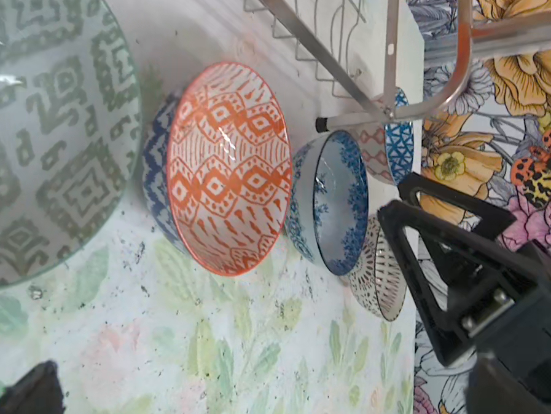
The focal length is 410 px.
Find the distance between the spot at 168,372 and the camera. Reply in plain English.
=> Around 281 mm.
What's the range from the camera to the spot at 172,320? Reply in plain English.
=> Depth: 282 mm.
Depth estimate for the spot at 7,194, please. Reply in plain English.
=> I'd estimate 174 mm.
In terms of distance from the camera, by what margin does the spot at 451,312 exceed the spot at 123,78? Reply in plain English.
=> 52 mm, approximately.
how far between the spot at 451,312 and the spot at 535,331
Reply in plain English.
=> It comes to 40 mm.
